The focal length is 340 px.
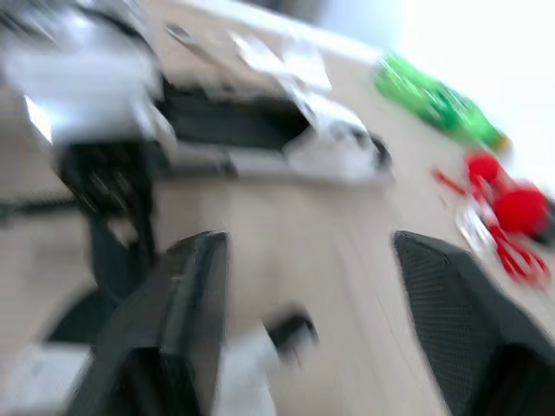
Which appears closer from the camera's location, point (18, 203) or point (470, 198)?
point (18, 203)

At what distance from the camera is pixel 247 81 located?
422mm

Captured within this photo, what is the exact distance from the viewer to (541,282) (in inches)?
15.13

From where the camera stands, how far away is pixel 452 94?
612 millimetres

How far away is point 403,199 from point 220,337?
1.114ft

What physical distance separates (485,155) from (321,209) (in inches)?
14.19

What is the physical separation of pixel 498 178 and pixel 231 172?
417 millimetres

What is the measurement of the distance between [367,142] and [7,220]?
300 millimetres

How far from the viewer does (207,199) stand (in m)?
0.266

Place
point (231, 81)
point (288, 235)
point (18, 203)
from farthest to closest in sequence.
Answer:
1. point (231, 81)
2. point (288, 235)
3. point (18, 203)

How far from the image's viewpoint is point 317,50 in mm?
593

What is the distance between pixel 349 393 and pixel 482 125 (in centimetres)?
59.3

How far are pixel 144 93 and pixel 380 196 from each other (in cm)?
27.2

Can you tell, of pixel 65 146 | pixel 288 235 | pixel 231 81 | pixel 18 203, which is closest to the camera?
pixel 65 146

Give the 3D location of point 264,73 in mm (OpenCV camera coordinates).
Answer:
(-21, -184, 456)

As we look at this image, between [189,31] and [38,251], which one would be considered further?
[189,31]

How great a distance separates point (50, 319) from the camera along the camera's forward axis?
0.167 m

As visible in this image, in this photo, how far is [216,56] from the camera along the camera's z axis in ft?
1.418

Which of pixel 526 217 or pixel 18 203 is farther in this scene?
pixel 526 217

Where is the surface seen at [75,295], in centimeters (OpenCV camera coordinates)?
(-11.0, 4.6, 17.9)

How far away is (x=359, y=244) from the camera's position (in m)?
0.302

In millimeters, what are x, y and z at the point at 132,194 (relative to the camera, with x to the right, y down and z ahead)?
(-74, -7, 169)

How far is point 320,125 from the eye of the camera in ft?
0.988
